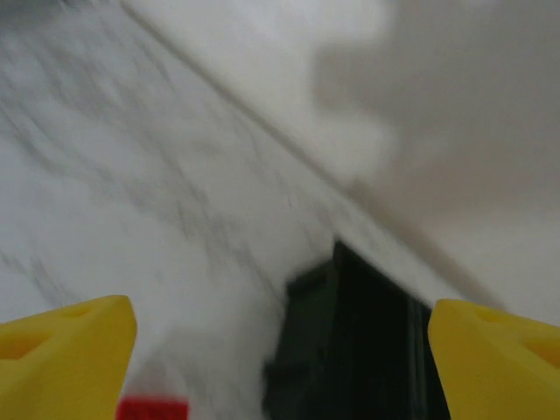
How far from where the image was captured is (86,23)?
38.6 centimetres

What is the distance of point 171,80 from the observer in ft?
1.404

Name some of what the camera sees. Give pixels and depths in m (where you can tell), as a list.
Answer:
- black container (359, 350): 0.390 m
- red brick (153, 409)

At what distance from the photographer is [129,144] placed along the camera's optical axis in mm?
345

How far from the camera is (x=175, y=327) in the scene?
285 mm

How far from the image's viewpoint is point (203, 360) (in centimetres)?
28.6

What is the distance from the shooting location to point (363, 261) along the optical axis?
0.354 m

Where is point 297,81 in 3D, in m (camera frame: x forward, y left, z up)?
(0.447, -0.025, 0.166)

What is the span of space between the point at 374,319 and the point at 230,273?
0.181 meters

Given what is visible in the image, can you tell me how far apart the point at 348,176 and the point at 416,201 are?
111 mm

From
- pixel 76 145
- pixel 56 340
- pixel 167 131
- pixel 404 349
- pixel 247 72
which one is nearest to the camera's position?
pixel 56 340

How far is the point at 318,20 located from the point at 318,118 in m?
0.125

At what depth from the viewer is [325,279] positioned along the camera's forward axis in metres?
0.328

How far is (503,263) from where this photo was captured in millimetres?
559

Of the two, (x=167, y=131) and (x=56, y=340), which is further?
(x=167, y=131)

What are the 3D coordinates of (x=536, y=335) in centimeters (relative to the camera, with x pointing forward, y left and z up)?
(7.0, -5.3, -2.6)

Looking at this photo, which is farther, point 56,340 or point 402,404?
point 402,404

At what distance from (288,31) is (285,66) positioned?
4.3cm
